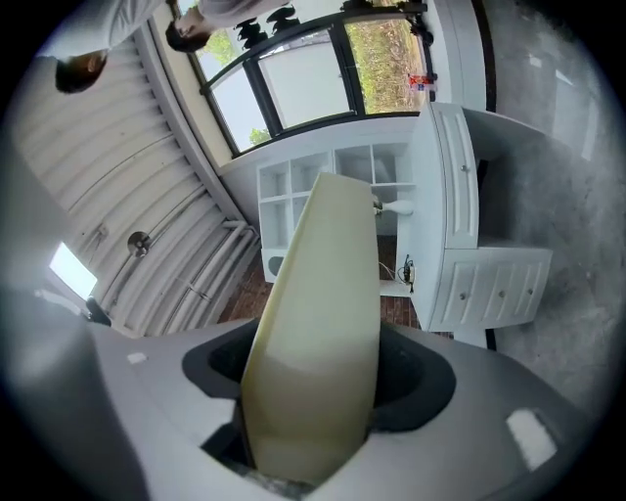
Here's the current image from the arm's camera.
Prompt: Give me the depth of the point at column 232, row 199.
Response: 172.3 cm.

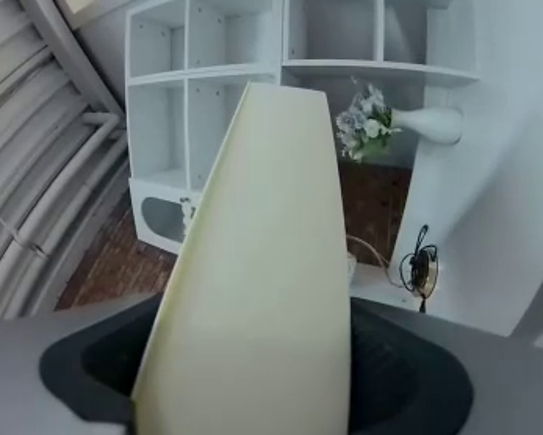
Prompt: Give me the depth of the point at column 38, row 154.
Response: 108.1 cm.

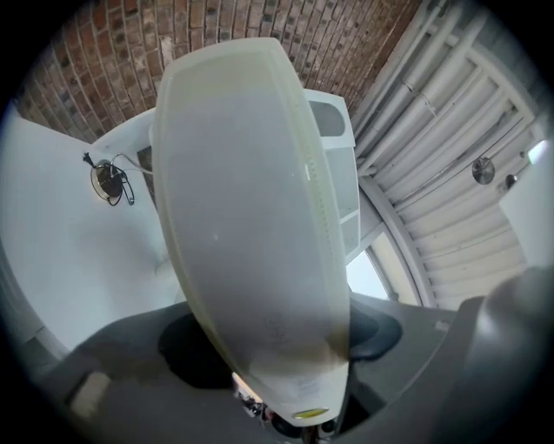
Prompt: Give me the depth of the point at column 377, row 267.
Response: 138.5 cm.

